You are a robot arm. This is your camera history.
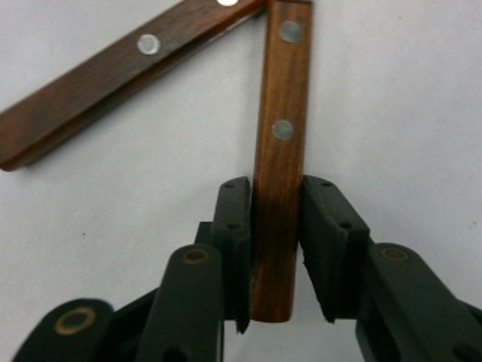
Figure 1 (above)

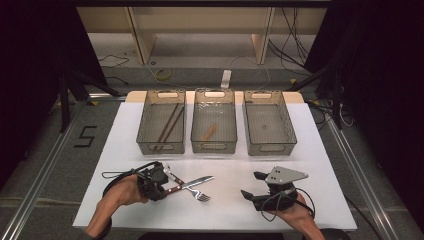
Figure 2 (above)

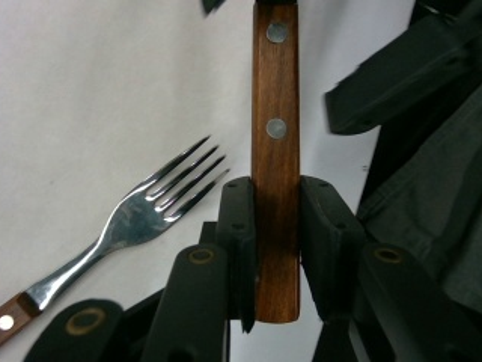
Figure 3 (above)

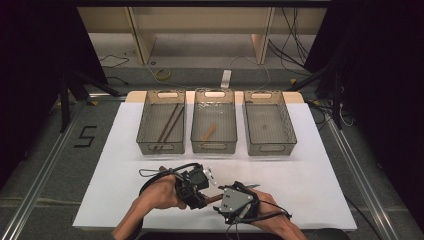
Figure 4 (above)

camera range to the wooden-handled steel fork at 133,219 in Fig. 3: 15.0 cm
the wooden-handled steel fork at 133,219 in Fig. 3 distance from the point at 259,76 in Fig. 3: 9.6 cm
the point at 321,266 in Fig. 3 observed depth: 7.3 cm
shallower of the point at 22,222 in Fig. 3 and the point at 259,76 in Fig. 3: the point at 259,76 in Fig. 3
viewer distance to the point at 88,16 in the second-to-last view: 15.1 cm
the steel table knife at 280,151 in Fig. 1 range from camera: 8.9 cm
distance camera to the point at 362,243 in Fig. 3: 6.8 cm
